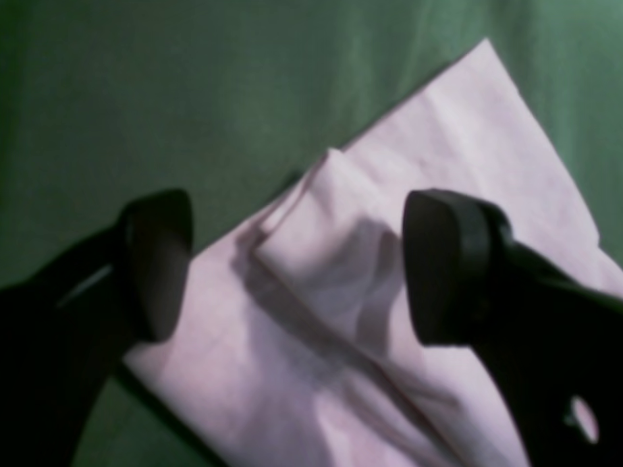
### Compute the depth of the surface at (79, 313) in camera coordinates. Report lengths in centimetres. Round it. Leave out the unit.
6

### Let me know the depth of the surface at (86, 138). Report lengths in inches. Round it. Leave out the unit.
5

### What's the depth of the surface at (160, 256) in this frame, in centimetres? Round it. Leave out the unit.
8

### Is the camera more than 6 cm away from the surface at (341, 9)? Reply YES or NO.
YES.

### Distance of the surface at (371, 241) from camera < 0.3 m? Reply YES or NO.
YES.

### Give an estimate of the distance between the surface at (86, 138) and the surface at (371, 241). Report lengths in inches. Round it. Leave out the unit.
4

